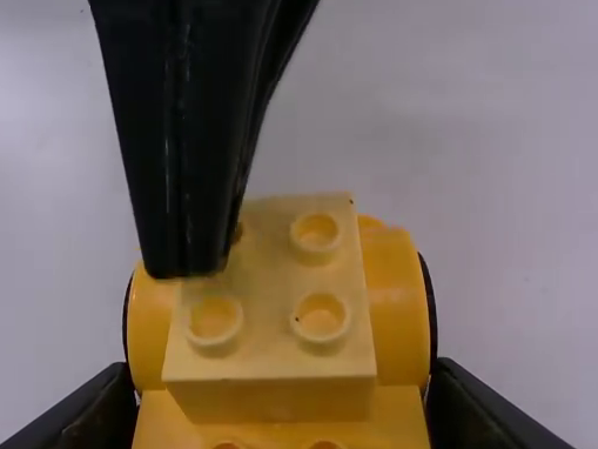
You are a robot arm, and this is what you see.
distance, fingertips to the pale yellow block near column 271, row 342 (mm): 25
